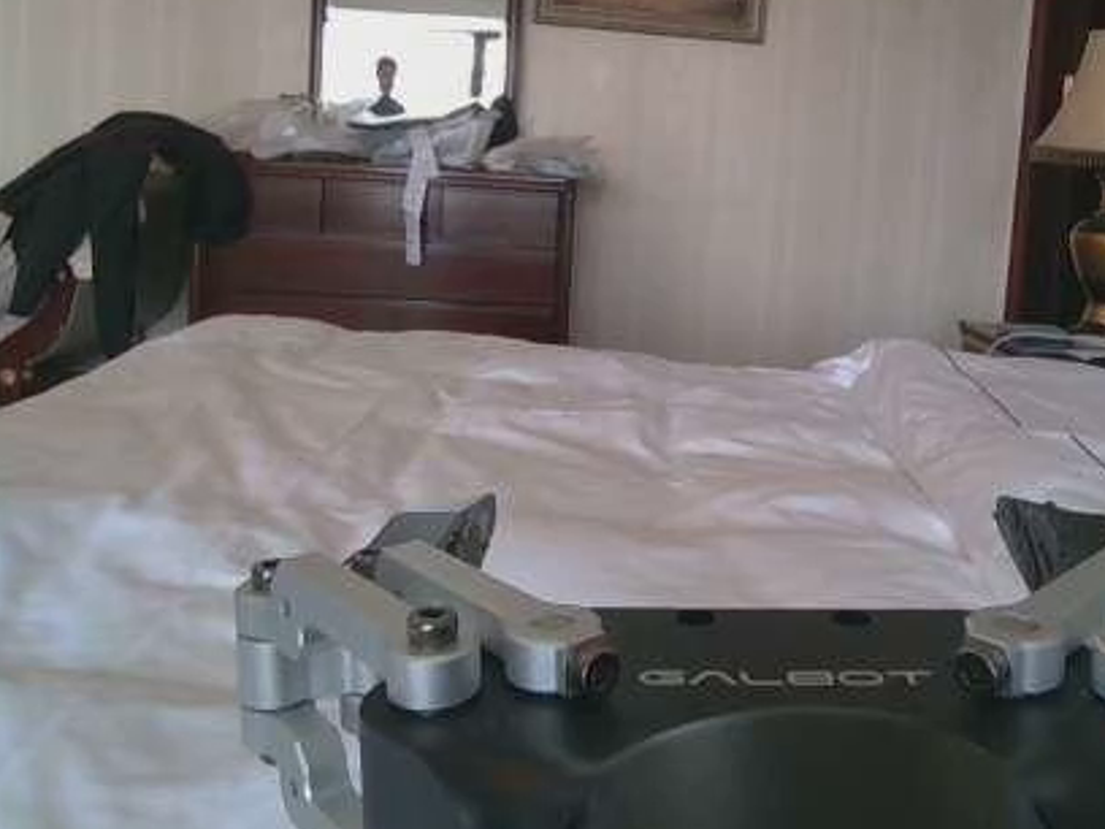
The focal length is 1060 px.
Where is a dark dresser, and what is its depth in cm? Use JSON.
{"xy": [320, 250], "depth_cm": 326.0}
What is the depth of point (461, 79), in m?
3.672
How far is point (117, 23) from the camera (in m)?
3.615
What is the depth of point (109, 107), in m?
3.640
